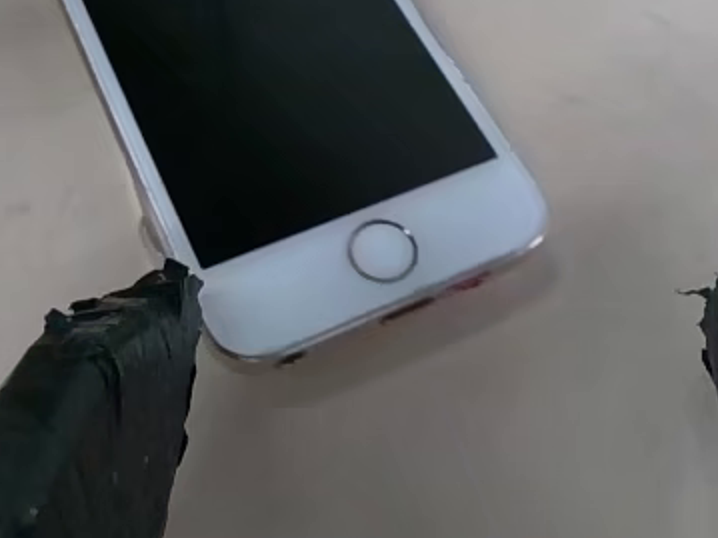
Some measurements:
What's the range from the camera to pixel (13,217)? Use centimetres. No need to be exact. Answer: 13 centimetres
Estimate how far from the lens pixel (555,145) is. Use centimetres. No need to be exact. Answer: 15 centimetres
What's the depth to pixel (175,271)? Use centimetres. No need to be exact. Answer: 10 centimetres
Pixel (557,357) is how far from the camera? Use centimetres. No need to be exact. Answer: 13 centimetres
